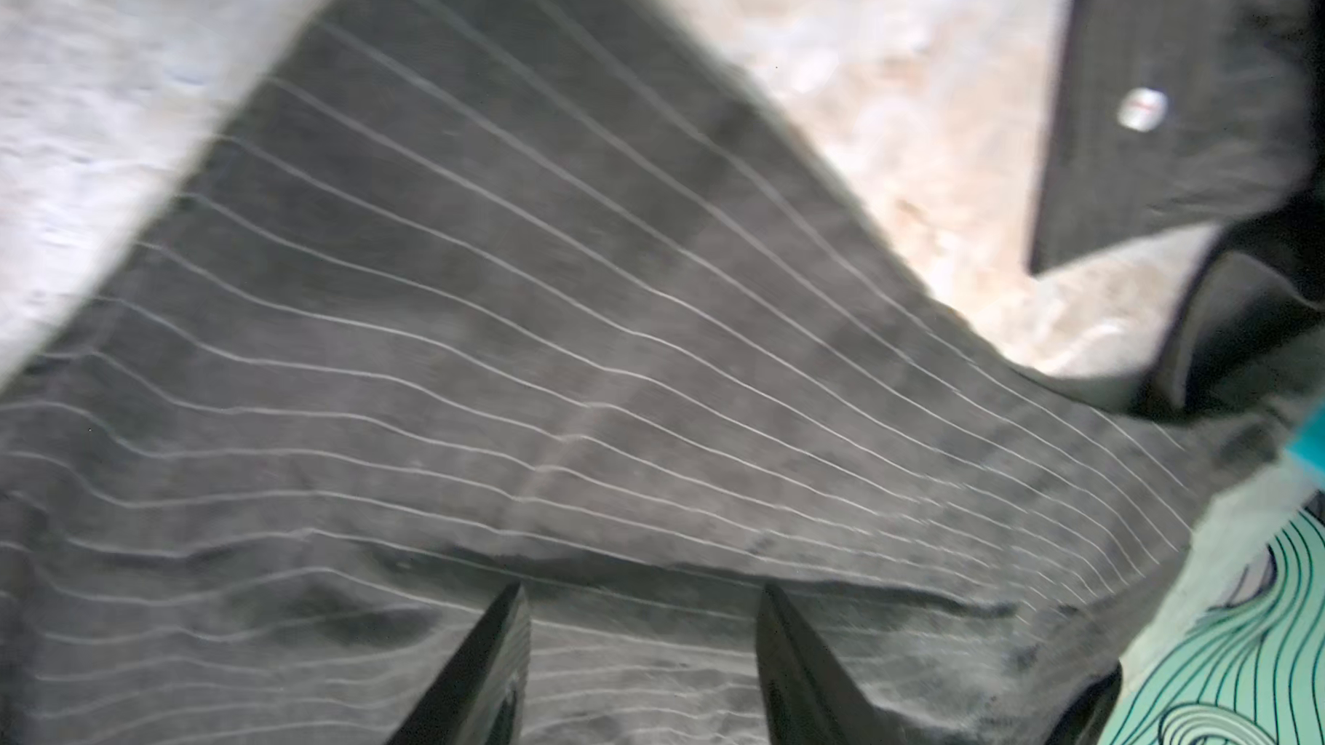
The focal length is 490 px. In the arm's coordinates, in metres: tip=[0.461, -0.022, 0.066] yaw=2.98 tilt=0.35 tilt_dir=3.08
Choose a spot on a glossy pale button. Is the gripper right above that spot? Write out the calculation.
Glossy pale button: at (1141, 107)
Going straight down, the gripper lands at: (569, 429)
Error right in the image: about 0.216 m
Error up in the image: about 0.079 m
Image right, in the arm's axes = (cos(yaw), sin(yaw)) = (cos(2.98), sin(2.98)) = (-0.987, 0.161)
Image up, in the arm's axes = (-sin(yaw), cos(yaw)) = (-0.161, -0.987)
Move = error right * image right + error up * image up = 0.216 * (-0.987, 0.161) + 0.079 * (-0.161, -0.987) = (-0.226, -0.043) m
Target = tip + move = (0.461, -0.022) + (-0.226, -0.043) = (0.235, -0.065) m
Length of the move = sqrt((-0.226)^2 + (-0.043)^2) = 0.230 m
Lined up (within 0.02 m)? 0.230 >= 0.02, so no
